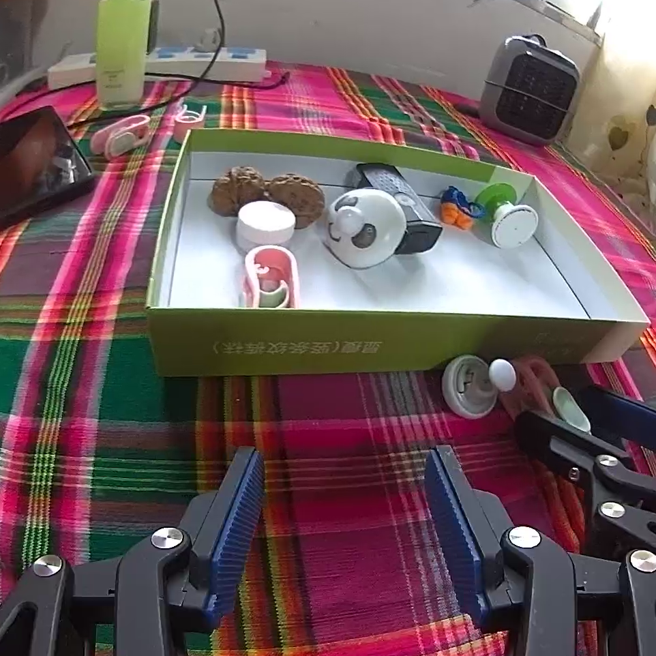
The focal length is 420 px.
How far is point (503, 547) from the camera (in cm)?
7.4
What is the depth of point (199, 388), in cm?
14.7
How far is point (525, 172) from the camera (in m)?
0.37
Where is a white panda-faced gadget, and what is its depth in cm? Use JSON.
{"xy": [368, 228], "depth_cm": 19.3}
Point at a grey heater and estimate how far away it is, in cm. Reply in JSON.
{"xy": [532, 88], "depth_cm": 39.5}
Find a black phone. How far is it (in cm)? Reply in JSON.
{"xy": [31, 166], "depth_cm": 19.6}
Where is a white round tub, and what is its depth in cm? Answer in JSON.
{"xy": [266, 224], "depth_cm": 18.0}
